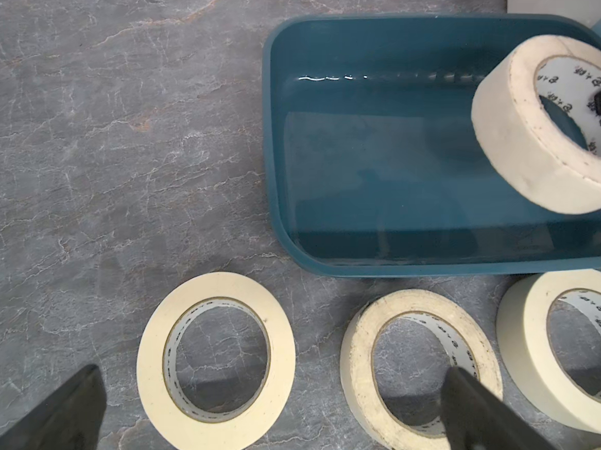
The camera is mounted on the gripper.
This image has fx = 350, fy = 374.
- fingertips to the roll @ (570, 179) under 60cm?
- Yes.
